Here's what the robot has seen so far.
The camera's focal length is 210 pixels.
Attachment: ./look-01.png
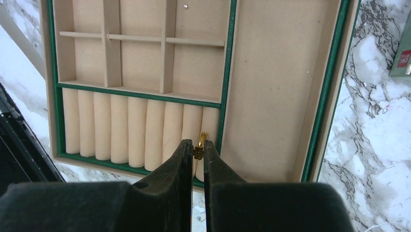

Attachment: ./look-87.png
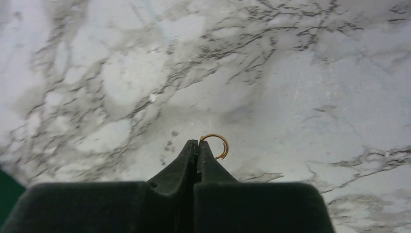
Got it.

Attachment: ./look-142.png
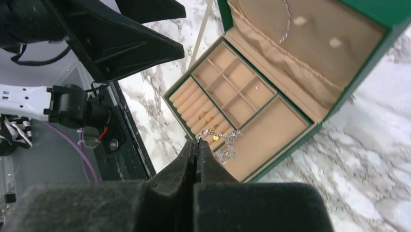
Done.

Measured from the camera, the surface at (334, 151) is 12.5 inches away.
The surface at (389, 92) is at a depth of 11.9 inches.
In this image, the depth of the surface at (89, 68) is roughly 7.2 inches.
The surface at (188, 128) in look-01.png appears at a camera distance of 6.5 inches.
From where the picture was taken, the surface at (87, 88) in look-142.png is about 24.7 inches away.
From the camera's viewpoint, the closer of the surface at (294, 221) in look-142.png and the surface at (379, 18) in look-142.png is the surface at (294, 221) in look-142.png.
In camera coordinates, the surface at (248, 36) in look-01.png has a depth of 6.0 inches.
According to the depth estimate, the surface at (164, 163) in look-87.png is 8.1 inches from the camera.
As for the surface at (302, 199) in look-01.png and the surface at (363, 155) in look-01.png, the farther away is the surface at (363, 155) in look-01.png.
